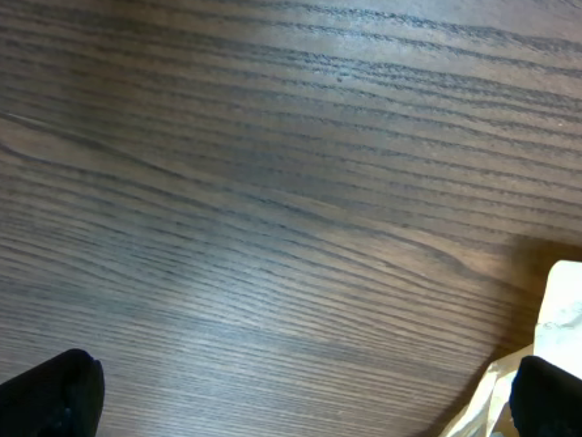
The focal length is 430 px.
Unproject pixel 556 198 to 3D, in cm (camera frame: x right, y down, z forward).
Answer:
(12.0, -0.9, 18.8)

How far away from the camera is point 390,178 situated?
0.588ft

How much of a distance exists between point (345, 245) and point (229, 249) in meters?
0.052

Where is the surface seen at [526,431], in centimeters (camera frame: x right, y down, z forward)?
(5.0, 4.5, 8.8)

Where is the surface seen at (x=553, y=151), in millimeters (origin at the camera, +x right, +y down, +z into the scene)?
(113, -29, 178)

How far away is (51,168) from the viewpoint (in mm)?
168

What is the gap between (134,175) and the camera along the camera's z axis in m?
0.171

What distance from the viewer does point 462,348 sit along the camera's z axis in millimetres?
224

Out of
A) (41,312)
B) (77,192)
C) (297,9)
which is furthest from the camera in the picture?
(41,312)

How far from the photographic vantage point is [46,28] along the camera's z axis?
147 millimetres

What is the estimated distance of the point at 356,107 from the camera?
0.165 m

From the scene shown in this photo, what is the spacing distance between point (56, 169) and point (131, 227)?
3.6 cm

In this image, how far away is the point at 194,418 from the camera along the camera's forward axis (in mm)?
233

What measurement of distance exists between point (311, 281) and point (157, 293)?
7.1 cm

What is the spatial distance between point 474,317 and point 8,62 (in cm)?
23.0

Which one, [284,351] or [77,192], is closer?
[77,192]

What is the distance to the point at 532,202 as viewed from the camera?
0.188 metres

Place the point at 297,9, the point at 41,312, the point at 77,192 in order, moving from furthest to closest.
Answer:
the point at 41,312, the point at 77,192, the point at 297,9

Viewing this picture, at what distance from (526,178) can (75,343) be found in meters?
0.222

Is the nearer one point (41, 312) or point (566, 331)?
point (566, 331)

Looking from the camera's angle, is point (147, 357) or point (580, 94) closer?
point (580, 94)

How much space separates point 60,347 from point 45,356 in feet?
0.033

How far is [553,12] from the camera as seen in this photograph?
15.5 cm
